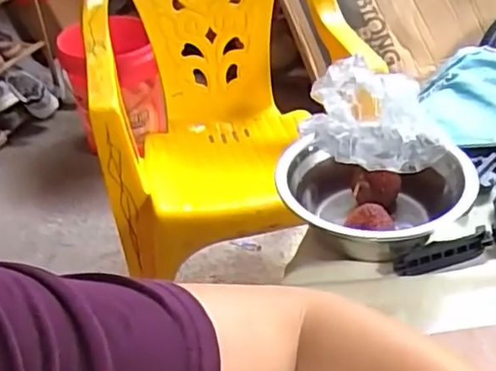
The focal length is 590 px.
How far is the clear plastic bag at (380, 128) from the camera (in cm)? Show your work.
Edge pixels: (312, 85), (451, 145)
Real size ≈ 11.3 cm
Size in the image = √((451 − 312)² + (145 − 85)²) = 151 px
Distance from the camera = focal length × real size ÷ size in the image = 590 × 11.3 ÷ 151 = 44.2 cm
